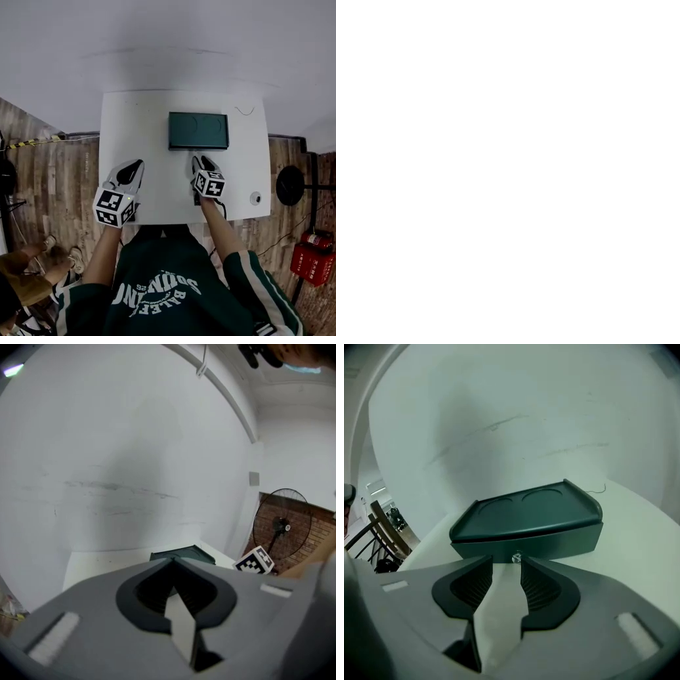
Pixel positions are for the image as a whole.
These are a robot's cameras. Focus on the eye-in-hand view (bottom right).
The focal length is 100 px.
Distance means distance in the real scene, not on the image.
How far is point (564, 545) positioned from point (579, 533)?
0.03 m

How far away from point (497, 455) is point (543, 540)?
0.33 m

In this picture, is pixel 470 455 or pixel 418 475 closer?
pixel 470 455

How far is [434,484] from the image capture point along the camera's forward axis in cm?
40.7

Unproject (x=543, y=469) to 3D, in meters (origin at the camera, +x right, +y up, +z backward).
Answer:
(0.114, 0.155, -0.336)

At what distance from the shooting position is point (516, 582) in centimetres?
14.5

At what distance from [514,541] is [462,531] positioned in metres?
0.10

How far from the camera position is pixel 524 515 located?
16.2cm

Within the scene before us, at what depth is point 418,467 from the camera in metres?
0.36

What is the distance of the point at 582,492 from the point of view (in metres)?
0.14

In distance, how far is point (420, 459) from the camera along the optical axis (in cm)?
33.8

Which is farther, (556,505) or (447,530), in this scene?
(447,530)

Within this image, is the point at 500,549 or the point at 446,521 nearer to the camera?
the point at 500,549

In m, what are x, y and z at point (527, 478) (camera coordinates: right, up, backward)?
(0.059, 0.125, -0.361)

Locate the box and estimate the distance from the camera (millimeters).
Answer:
[529,518], 153 millimeters

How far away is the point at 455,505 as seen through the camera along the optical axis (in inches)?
18.01

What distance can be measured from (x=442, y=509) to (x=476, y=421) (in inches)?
18.32

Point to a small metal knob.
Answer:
[518, 556]

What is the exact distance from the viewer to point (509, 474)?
35.9 cm
